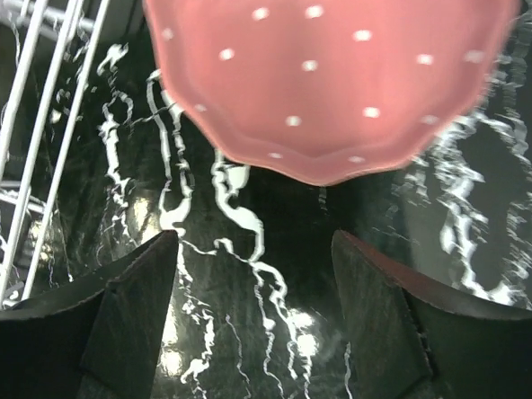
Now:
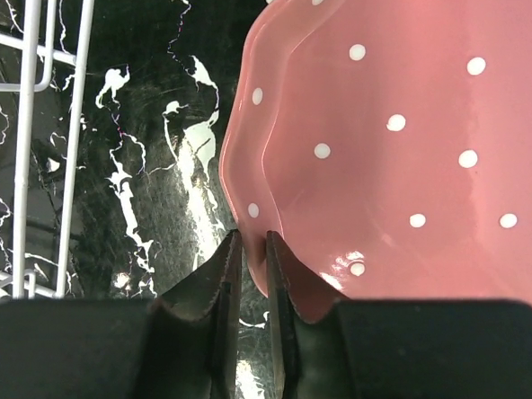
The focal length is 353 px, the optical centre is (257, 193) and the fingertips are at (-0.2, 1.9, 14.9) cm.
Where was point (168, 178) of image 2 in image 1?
[148, 130]
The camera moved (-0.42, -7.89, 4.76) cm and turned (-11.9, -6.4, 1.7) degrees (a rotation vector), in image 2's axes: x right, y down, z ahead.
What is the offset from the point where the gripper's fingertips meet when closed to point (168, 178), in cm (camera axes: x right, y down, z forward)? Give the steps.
In image 1: (148, 130)
Lens distortion: small
Without the rotation = (148, 130) rotated by (11.9, 6.4, -1.7) degrees = (182, 56)
Shift in y = 56 - 178 = -122 px
Pixels from centre = 56 - 193 = -137 px
Depth = (focal length * move down - pixels from centre * move ahead) / shift = (353 * (-7.89) - (-137) * 4.76) / (-122) = (-2785.17 - (-652.12)) / (-122) = -2133.05 / (-122) = 17.5 cm
Right of the camera = (x - centre x) * depth / focal length = (168 - 257) * 17.5 / 353 = -4.4 cm
Down from the camera = (y - centre y) * depth / focal length = (178 - 193) * 17.5 / 353 = -0.7 cm
From the fingertips = (right, down, depth) - fingertips = (-4.4, -0.7, 17.5) - (-0.2, 1.9, 14.9) = (-4.2, -2.6, 2.6) cm
Between the fingers? no
